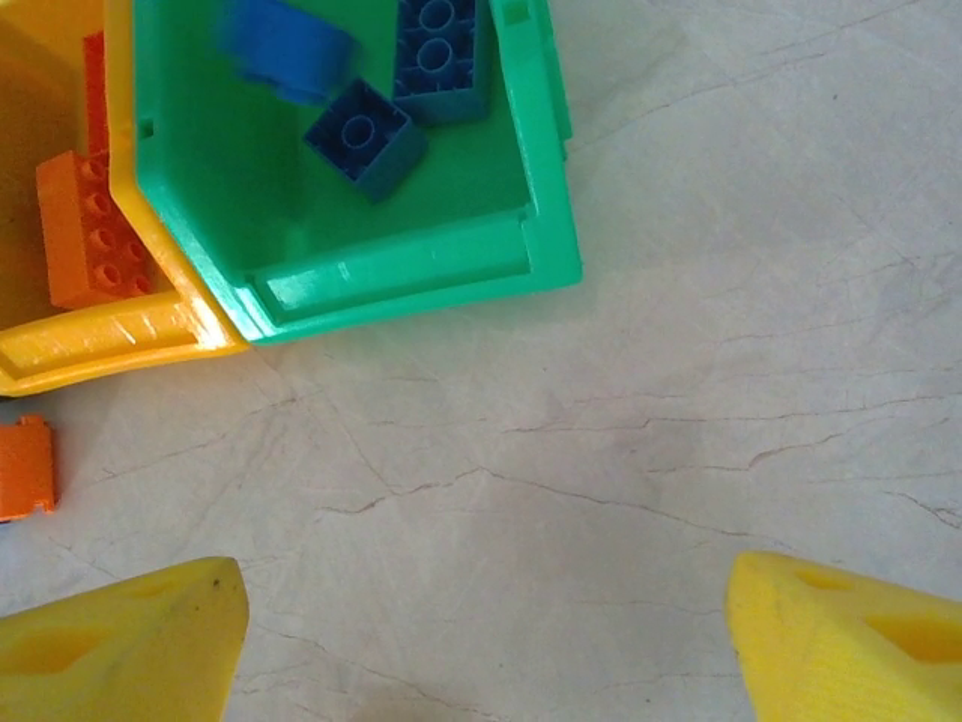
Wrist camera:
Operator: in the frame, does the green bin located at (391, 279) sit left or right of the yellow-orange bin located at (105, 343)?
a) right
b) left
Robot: a) right
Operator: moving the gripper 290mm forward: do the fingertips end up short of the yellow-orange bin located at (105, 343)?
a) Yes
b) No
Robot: b) No
